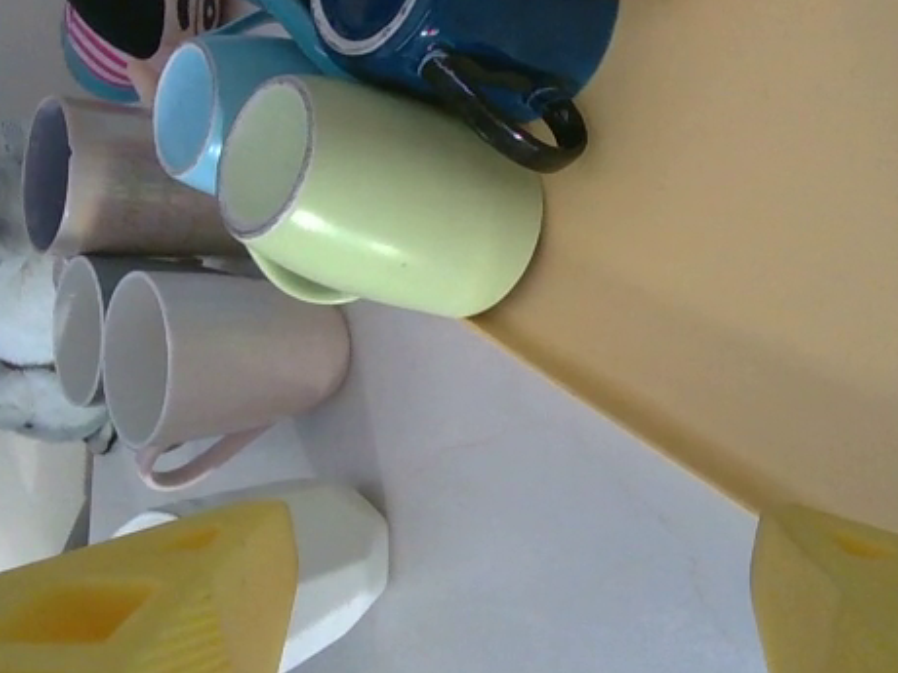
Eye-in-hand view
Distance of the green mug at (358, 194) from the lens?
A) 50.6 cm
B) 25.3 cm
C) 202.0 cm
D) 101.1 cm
B)
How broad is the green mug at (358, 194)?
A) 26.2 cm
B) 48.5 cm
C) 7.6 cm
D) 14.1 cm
C)
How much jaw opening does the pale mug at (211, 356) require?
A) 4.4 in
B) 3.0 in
A)
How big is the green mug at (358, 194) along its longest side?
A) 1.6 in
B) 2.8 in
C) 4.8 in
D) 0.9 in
C)
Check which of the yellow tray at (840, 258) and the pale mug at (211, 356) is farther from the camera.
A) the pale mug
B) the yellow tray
A)
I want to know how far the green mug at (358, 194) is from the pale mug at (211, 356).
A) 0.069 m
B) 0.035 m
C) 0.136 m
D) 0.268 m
C)
